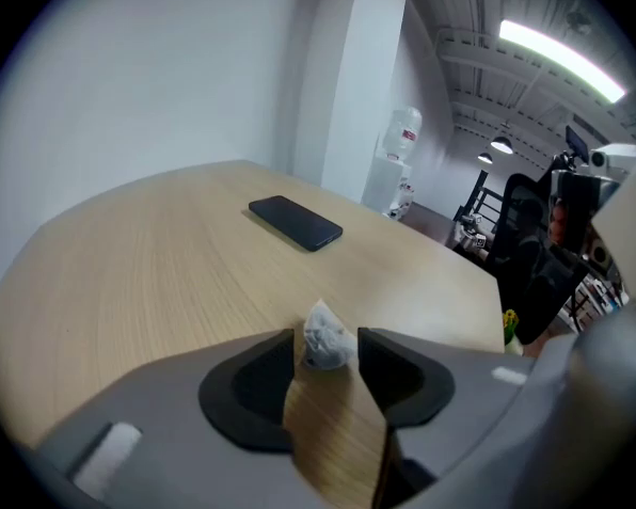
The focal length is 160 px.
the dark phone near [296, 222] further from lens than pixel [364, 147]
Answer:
No.
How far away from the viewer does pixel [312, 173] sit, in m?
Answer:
About 0.851 metres.
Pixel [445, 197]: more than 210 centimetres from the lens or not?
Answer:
Yes.
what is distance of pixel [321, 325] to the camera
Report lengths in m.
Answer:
About 0.113 metres.
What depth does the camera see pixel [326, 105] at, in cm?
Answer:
About 61.6 centimetres.
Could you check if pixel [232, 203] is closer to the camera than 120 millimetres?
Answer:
No.
